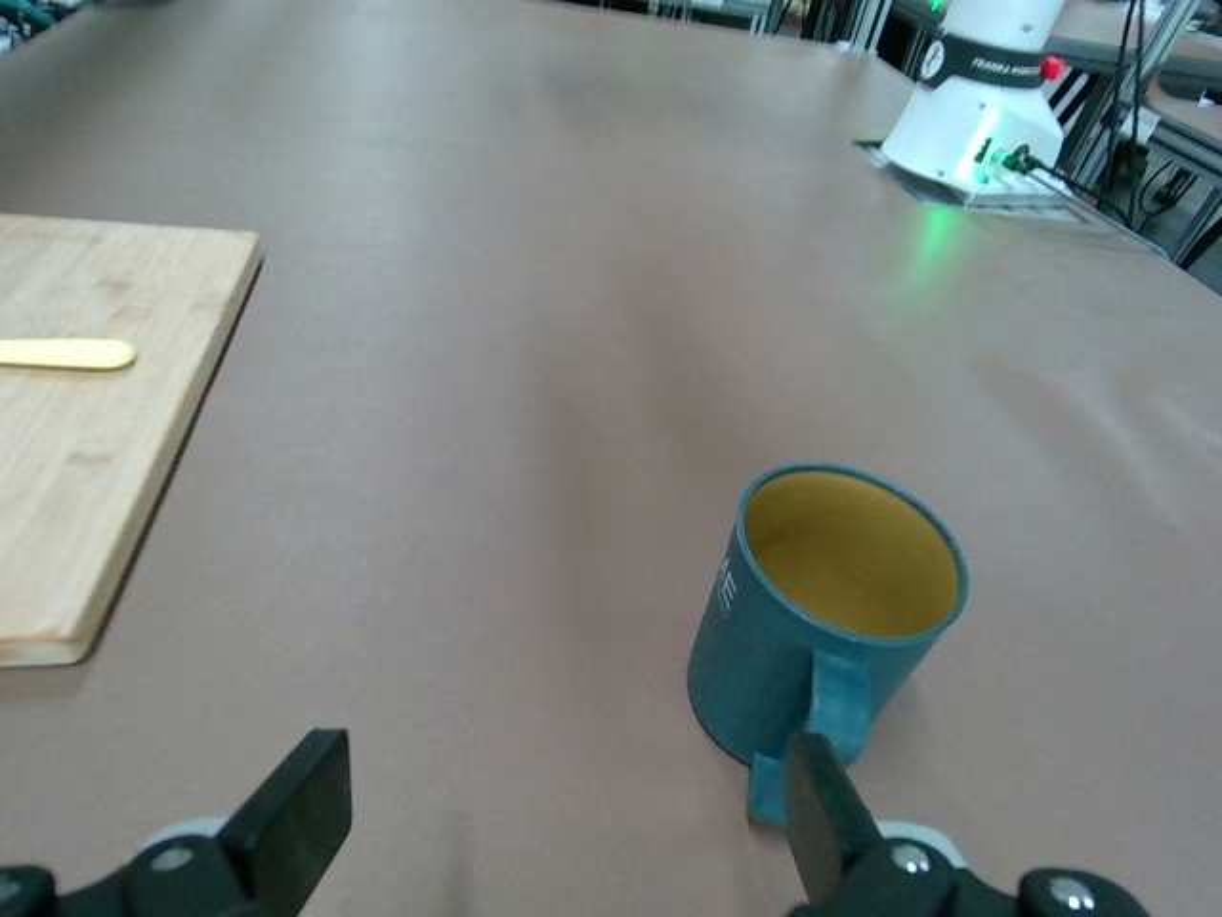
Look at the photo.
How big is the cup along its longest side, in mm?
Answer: 118 millimeters.
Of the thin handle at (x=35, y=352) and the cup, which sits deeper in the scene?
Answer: The thin handle.
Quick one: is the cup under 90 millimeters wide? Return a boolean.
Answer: True
